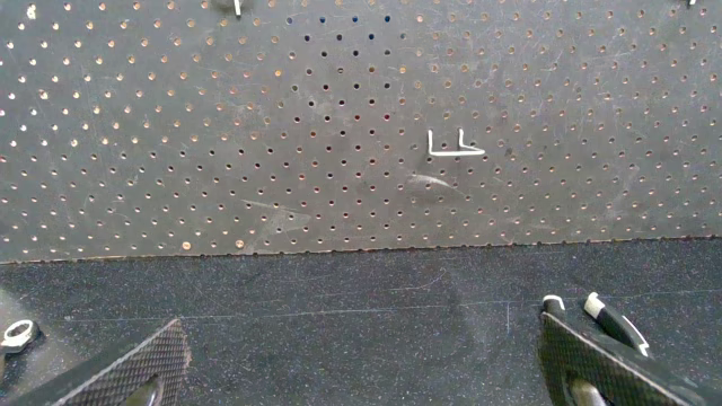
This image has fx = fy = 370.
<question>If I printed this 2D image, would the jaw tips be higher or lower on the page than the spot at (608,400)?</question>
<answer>higher</answer>
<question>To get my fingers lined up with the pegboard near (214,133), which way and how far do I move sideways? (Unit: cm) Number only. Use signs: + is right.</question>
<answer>-13.6</answer>
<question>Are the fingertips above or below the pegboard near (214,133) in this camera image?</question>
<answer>below</answer>
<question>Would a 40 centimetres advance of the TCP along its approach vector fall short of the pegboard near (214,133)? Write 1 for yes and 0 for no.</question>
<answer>0</answer>
